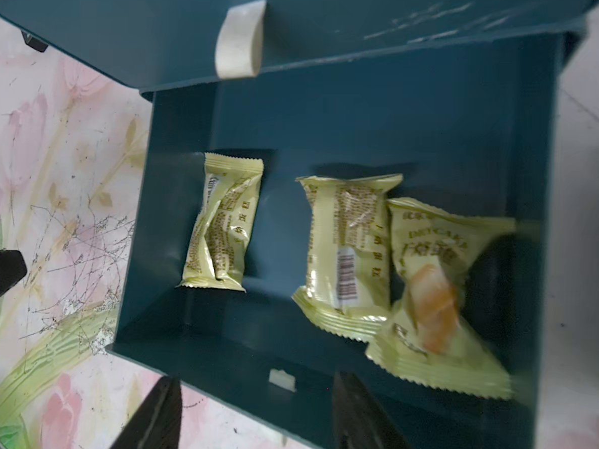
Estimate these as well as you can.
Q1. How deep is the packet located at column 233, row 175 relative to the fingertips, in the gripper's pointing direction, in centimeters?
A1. 14.0 cm

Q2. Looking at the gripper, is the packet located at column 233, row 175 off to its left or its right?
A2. left

